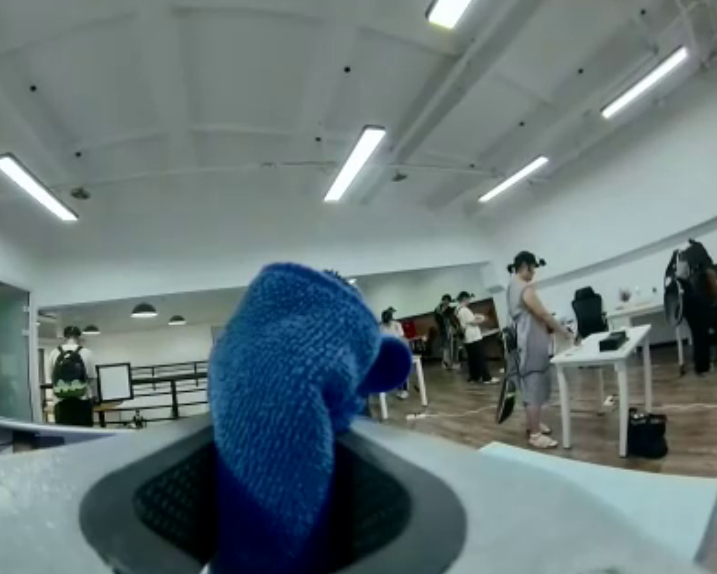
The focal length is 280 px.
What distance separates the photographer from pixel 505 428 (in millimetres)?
2671

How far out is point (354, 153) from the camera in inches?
91.00

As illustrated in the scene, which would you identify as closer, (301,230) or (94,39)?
(94,39)

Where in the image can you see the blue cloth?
(281, 389)

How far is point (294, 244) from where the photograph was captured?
3969 mm

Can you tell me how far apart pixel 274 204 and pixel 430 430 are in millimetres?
3625

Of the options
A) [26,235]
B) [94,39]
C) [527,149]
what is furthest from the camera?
[527,149]

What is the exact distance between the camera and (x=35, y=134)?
4.405 feet

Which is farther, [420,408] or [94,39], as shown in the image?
[420,408]

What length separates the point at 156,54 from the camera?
4.696 feet

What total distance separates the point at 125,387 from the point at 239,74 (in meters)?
3.497

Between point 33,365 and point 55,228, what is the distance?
78.19 inches

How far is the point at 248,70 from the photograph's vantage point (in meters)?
1.952

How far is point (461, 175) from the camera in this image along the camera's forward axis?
4.425 m

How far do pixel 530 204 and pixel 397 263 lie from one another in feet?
8.420

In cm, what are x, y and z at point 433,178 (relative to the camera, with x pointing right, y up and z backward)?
(125.7, 170.4, -436.7)

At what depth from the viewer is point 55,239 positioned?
2323 mm

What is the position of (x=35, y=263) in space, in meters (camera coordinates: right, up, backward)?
(-4.219, 0.269, -2.083)
